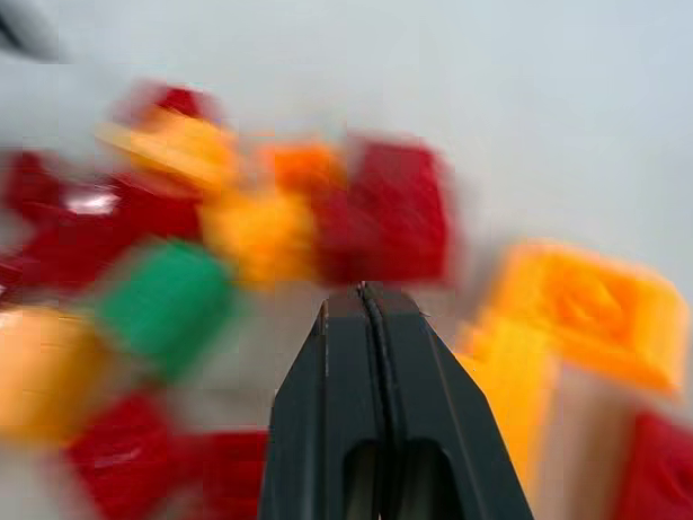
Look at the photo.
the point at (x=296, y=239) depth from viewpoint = 15.5 centimetres
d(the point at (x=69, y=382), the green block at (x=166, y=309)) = 3.7 centimetres
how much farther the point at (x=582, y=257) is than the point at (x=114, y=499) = 2.8 centimetres
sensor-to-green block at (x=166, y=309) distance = 13.6 centimetres
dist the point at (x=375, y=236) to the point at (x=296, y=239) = 2.8 centimetres
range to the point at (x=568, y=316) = 13.4 centimetres
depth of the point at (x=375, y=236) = 14.8 centimetres
